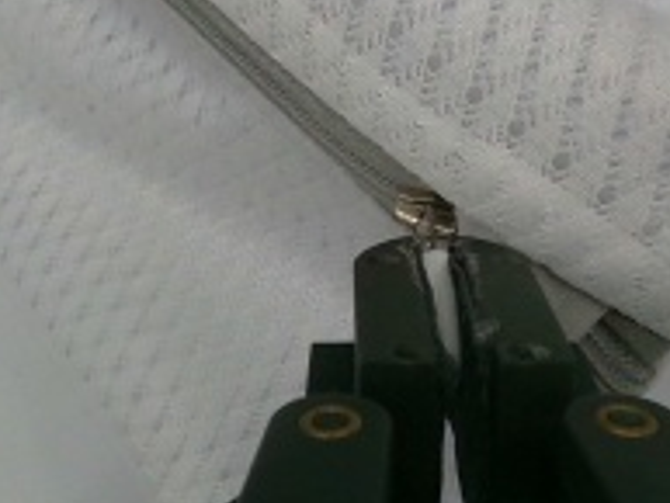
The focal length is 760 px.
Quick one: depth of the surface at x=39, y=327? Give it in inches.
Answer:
6.0 in
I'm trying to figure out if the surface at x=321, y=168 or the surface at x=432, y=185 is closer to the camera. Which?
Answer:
the surface at x=432, y=185
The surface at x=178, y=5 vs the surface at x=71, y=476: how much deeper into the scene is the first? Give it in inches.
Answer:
0.9 in
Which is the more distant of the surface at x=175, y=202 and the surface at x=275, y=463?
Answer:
the surface at x=175, y=202
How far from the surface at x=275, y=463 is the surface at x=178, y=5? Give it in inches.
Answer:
4.9 in
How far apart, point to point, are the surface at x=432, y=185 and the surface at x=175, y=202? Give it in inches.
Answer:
2.4 in
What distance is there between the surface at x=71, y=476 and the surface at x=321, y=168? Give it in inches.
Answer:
2.9 in
